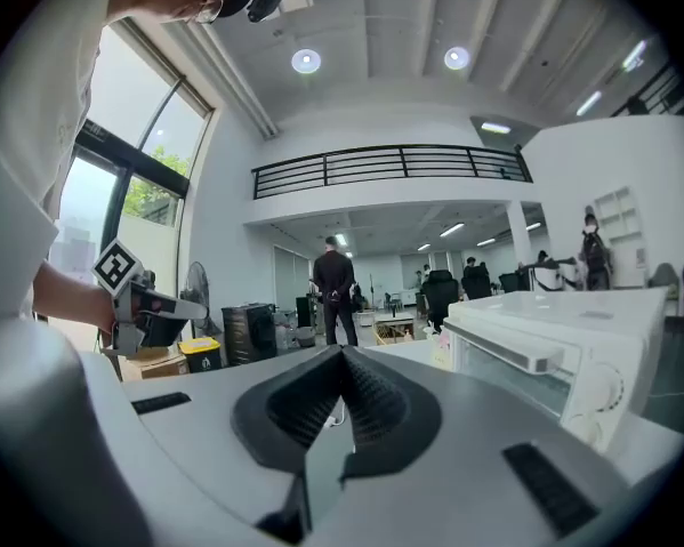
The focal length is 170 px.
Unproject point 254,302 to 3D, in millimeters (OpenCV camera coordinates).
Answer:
(-1712, 570, 3142)

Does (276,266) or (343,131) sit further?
(276,266)

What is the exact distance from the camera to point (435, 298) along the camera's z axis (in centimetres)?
208.4

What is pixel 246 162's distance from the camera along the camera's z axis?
2.85 metres

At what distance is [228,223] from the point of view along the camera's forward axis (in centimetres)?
253.5

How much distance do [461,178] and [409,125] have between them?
1.67 metres

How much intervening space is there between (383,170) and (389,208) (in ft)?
2.62

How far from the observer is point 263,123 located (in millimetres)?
2937

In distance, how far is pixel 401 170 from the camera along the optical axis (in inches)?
109.90

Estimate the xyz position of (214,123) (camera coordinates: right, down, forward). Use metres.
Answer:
(-2.196, -2.524, 1.921)

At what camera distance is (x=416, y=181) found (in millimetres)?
2571

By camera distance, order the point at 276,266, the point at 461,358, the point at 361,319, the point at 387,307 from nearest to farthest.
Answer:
1. the point at 461,358
2. the point at 276,266
3. the point at 361,319
4. the point at 387,307

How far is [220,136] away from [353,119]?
105.58 inches

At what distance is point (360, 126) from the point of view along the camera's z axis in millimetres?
2917

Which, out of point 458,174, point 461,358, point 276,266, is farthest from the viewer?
point 276,266

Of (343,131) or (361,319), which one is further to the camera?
(361,319)

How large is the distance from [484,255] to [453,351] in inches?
312.86

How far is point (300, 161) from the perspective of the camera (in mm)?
3014

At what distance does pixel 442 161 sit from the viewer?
271.3 centimetres

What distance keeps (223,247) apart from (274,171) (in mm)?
1875

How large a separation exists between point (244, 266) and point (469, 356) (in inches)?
132.01

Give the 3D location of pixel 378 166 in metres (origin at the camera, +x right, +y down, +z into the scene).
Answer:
(0.687, -2.000, 2.849)

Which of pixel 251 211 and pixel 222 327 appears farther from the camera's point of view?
pixel 251 211
